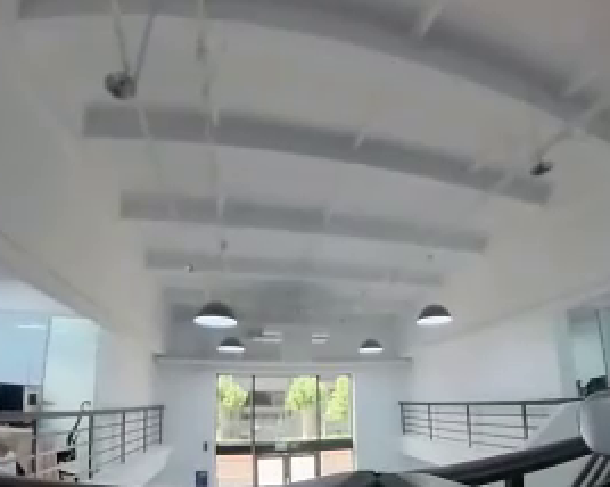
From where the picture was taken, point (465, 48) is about 8.2 ft away.
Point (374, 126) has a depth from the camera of 11.8 ft.
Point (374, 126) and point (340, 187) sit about 3.7 ft from each other.
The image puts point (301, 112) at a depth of 11.3 ft.
